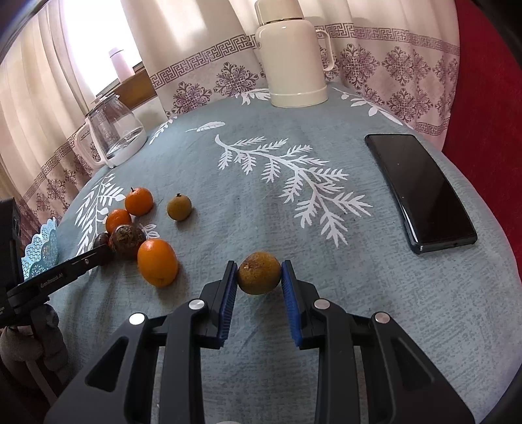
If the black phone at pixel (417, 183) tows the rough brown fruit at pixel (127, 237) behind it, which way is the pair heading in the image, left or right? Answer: right
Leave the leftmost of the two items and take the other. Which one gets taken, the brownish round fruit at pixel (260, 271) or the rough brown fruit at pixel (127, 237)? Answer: the brownish round fruit
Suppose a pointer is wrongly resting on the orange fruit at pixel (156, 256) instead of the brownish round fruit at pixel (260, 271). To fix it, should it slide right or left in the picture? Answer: right
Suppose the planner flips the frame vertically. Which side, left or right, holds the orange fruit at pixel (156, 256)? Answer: left
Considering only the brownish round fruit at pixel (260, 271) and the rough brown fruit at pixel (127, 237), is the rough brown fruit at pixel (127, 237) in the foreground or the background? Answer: the background
